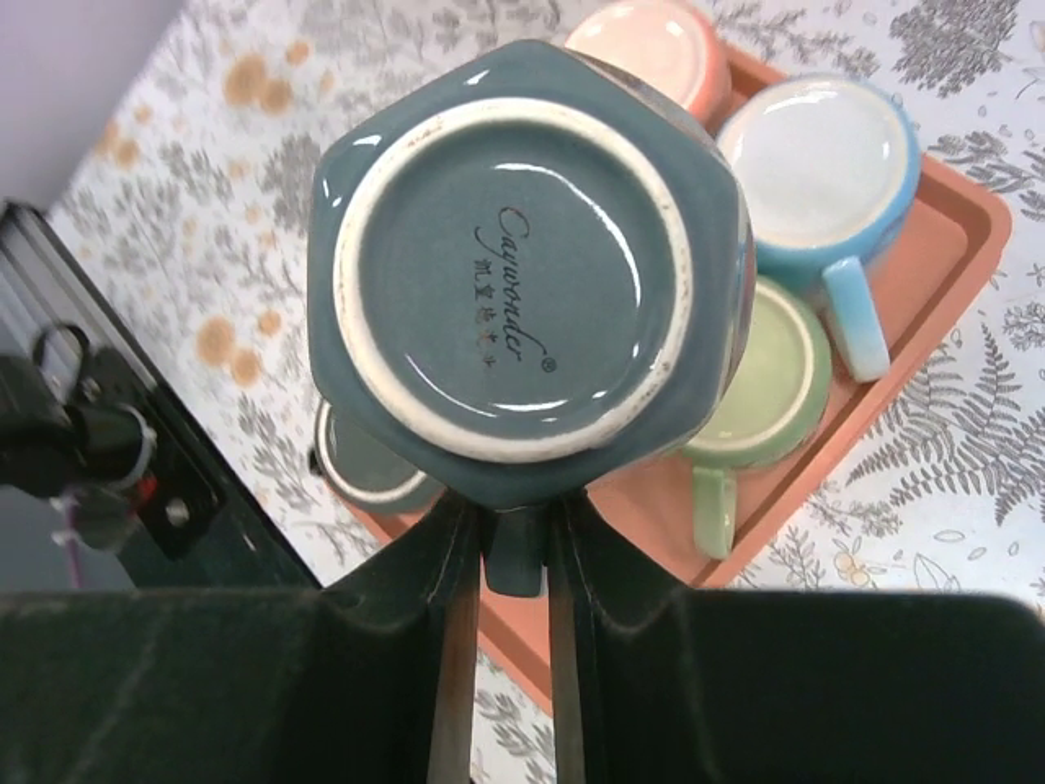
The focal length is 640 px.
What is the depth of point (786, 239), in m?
0.25
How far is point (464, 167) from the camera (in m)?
0.08
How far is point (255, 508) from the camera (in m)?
0.47
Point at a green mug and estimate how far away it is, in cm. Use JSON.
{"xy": [774, 400], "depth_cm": 24.9}
